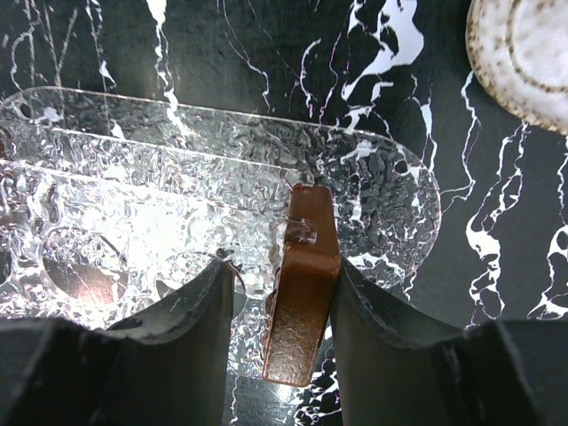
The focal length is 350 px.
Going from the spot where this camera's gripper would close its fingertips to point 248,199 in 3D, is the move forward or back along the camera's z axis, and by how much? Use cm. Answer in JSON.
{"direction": "forward", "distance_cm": 4.1}

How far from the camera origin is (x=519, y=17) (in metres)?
0.17

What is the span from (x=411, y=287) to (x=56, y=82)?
263mm

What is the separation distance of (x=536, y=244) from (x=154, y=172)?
0.789 feet

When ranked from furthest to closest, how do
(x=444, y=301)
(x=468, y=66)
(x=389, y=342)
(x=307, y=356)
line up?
(x=444, y=301) > (x=468, y=66) > (x=307, y=356) > (x=389, y=342)

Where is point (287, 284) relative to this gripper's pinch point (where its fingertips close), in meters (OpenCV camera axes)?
(0.002, 0.003, -0.036)

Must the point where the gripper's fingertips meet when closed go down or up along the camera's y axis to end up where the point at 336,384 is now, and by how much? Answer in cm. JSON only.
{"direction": "down", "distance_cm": 12.5}

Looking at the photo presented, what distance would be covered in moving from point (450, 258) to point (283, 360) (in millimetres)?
156

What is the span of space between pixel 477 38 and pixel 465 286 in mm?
158

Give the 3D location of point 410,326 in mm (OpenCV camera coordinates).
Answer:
(26, 23, 72)

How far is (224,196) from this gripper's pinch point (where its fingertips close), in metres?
0.06

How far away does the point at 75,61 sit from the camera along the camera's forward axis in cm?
19.7

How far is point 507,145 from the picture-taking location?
0.649 ft

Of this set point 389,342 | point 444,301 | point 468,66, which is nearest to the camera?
point 389,342

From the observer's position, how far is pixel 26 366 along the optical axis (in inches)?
1.35

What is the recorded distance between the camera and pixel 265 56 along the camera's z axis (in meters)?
0.19

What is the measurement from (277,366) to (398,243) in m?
0.13

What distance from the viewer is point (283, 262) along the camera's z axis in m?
0.11

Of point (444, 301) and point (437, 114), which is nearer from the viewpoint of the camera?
point (437, 114)

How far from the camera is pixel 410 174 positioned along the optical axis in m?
0.21

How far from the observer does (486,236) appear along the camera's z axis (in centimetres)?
22.4

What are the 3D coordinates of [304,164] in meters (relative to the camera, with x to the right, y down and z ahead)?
(0.010, -0.032, 0.211)

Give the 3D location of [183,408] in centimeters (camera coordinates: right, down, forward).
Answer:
(-2.3, 4.1, 7.4)

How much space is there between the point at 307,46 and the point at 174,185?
10.4 centimetres

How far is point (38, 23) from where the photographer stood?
0.19 metres

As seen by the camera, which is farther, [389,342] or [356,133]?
[356,133]

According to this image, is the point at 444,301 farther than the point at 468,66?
Yes
